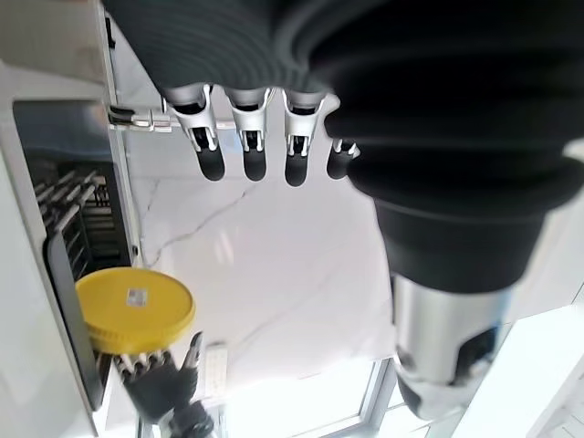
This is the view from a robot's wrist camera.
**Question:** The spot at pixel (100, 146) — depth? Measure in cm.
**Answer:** 48.3 cm.

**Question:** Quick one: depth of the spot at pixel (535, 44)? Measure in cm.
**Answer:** 3.8 cm.

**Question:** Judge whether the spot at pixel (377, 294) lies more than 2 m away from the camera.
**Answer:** No.

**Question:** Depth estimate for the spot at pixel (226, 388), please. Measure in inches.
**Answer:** 41.6 in.

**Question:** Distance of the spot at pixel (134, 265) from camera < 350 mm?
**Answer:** No.

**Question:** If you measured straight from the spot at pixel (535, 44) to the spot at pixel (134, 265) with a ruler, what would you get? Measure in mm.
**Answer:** 688 mm.

